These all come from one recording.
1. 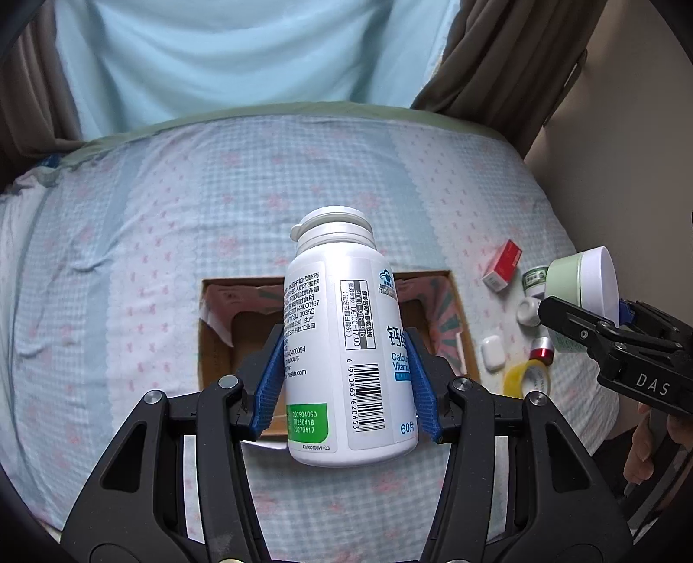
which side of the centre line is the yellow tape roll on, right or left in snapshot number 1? Right.
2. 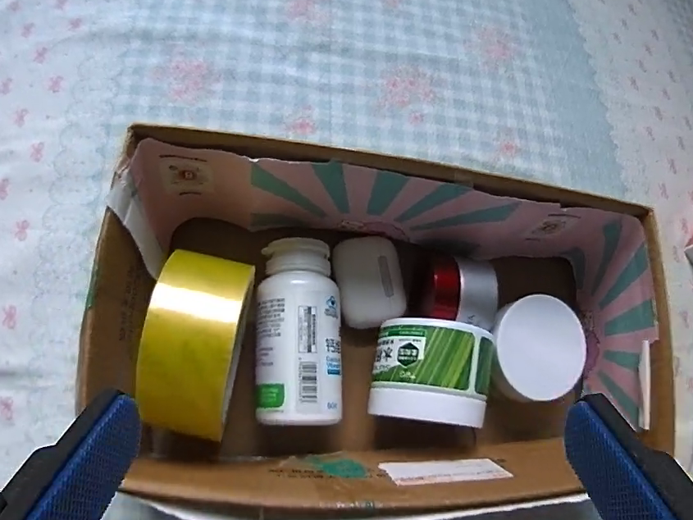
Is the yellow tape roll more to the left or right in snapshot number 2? Left.
